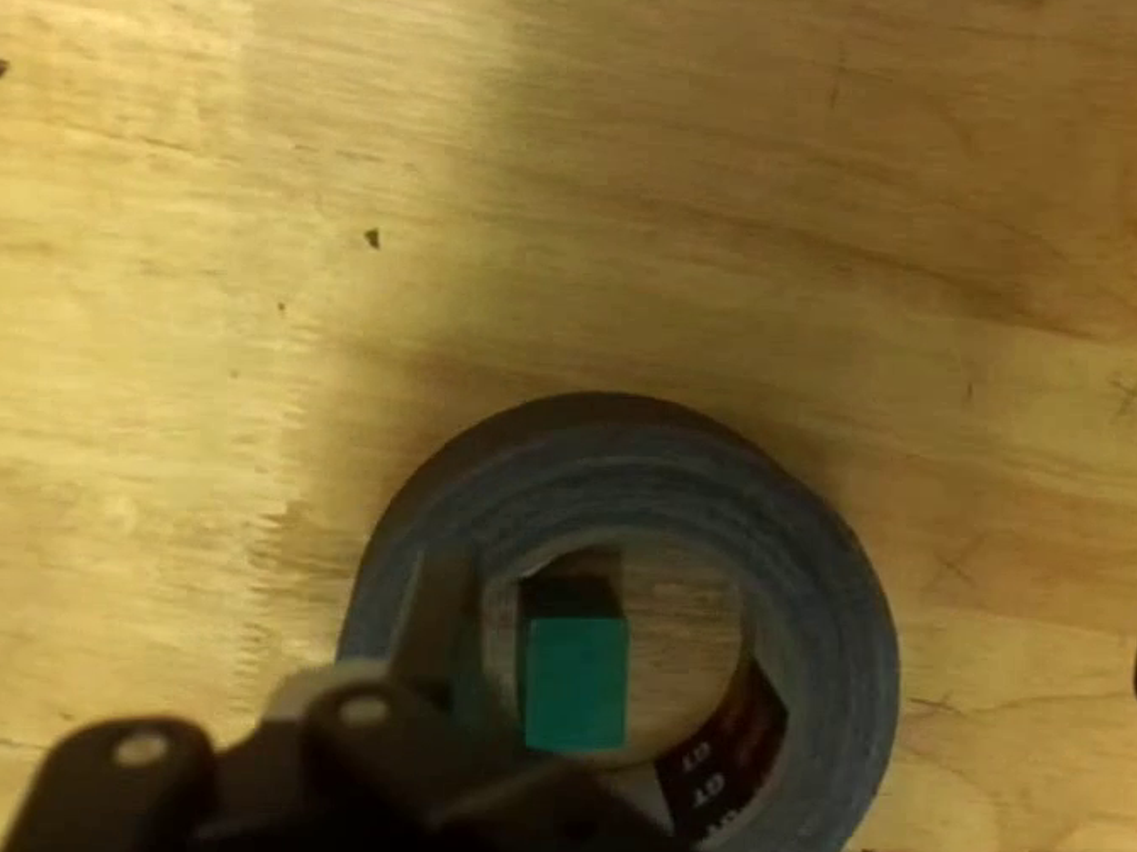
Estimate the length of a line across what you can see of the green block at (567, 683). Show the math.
Real size ≈ 2.5 cm
Edges: (520, 683), (627, 683)
Apparent size = 627 − 520 = 107 px
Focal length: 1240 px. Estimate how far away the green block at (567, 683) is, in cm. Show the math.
Distance from the camera = focal length × real size / apparent size = 1240 × 2.5 / 107 = 29.0 cm
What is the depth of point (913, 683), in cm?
33.6
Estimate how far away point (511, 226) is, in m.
0.305
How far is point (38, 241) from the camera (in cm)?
29.6
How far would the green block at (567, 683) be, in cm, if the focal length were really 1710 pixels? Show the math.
Distance from the camera = focal length × real size / apparent size = 1710 × 2.5 / 107 = 40.0 cm
